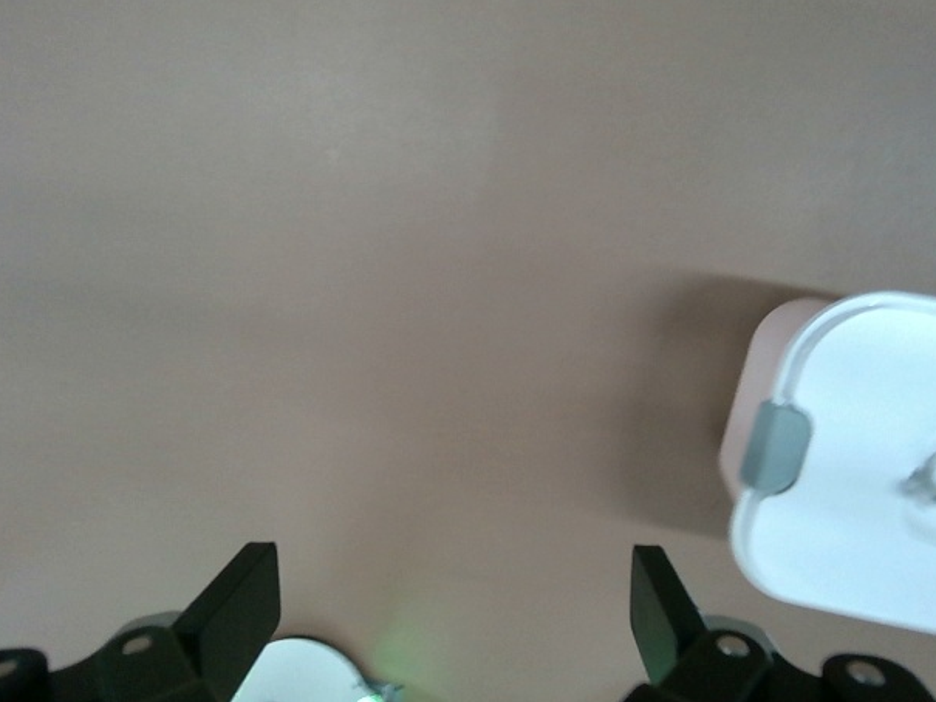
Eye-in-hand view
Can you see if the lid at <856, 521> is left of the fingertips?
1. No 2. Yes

1.

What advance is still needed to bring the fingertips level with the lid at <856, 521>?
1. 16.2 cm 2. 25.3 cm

2.

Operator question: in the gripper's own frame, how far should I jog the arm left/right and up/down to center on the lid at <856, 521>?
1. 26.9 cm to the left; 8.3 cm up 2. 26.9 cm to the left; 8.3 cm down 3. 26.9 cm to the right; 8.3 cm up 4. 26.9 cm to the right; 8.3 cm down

4.

